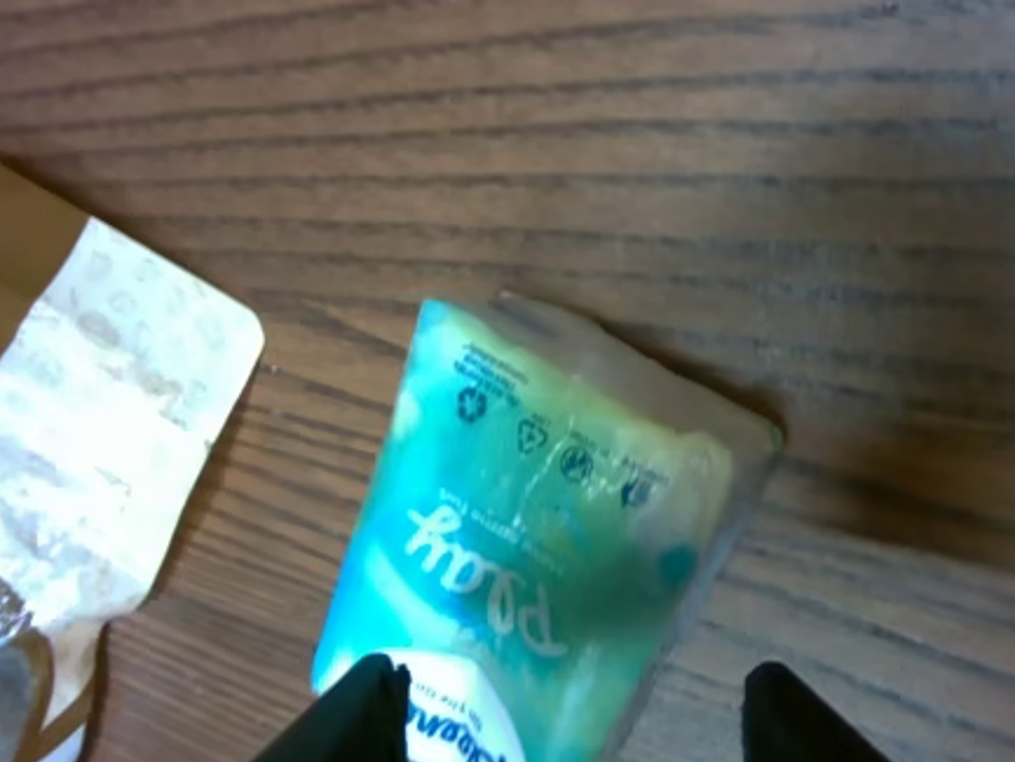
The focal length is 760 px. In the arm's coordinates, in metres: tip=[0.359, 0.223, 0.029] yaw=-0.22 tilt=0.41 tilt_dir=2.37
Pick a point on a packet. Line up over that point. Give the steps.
Packet: pixel (570, 467)
Going straight down, the gripper lands at: (611, 666)
Offset right in the picture ≈ -0.006 m
Offset up in the picture ≈ 0.027 m
Picture right, in the arm's axes = (cos(yaw), sin(yaw)) = (cos(-0.22), sin(-0.22)) = (0.976, -0.218)
Picture up, in the arm's axes = (-sin(yaw), cos(yaw)) = (0.218, 0.976)
Move = offset right × picture right + offset up × picture up = -0.006 × (0.976, -0.218) + 0.027 × (0.218, 0.976) = (0.000, 0.028) m
New position = tip + move = (0.359, 0.223) + (0.000, 0.028) = (0.359, 0.251) m
Length of the move = √(0.000² + 0.028²) = 0.028 m
Lined up to begin with (within 0.02 m)? 0.028 ≥ 0.02, so no
